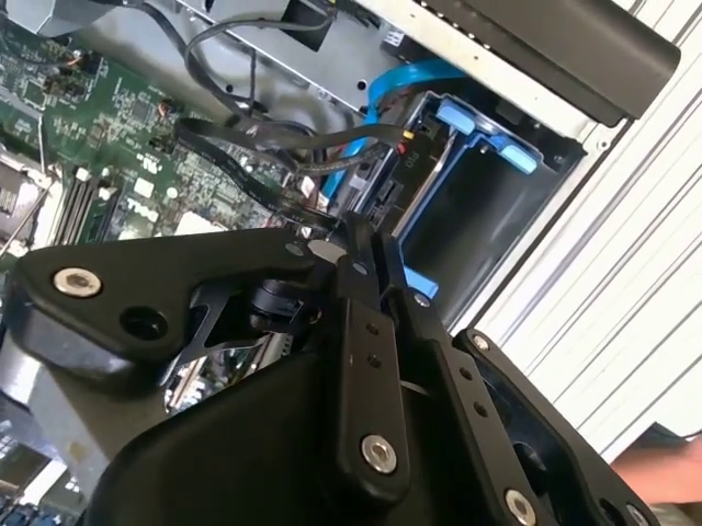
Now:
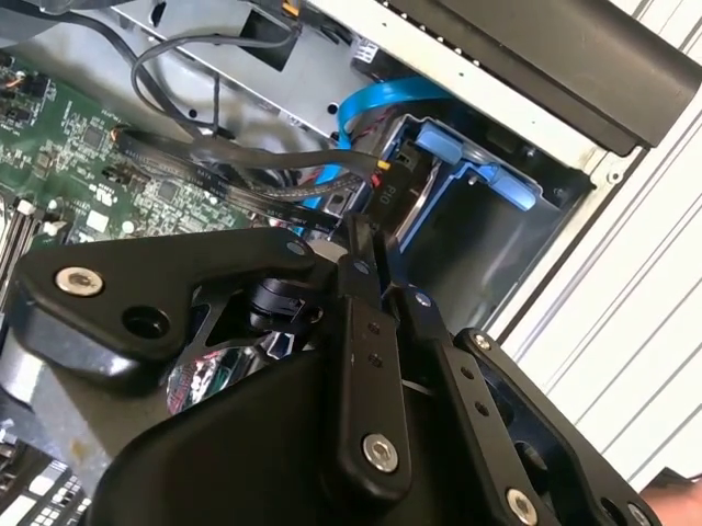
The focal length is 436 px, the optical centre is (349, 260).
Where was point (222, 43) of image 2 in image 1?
[265, 26]
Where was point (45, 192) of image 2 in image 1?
[97, 161]
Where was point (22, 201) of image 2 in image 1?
[80, 168]
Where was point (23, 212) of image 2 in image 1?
[81, 178]
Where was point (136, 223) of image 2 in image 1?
[179, 189]
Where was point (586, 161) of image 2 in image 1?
[579, 131]
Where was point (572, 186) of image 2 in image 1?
[569, 154]
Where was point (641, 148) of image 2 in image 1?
[626, 120]
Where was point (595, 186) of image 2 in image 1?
[586, 153]
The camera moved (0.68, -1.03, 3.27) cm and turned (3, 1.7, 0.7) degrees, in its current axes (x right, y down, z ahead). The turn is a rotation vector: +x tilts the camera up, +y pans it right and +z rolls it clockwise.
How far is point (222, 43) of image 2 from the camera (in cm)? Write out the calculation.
Match in image 1: (265, 26)
Lens distortion: small
Without the rotation = (265, 26) rotated by (-3, -1.7, -0.7) degrees = (251, 54)
Shift in x = 251 - 222 = 29 px
Pixels from centre = 251 - 349 = -98 px
Depth = (focal length * move right - pixels from centre * move ahead) / shift = (436 * 0.68 - (-98) * 3.27) / 29 = (296.48 - (-320.46)) / 29 = 616.94 / 29 = 21.3 cm
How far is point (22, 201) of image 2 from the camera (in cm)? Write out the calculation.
Match in image 1: (80, 168)
Lens distortion: small
Without the rotation = (80, 168) rotated by (-3, -1.7, -0.7) degrees = (64, 193)
Shift in x = 64 - 22 = 42 px
Pixels from centre = 64 - 349 = -285 px
Depth = (focal length * move right - pixels from centre * move ahead) / shift = (436 * 0.68 - (-285) * 3.27) / 42 = (296.48 - (-931.95)) / 42 = 1228.43 / 42 = 29.2 cm
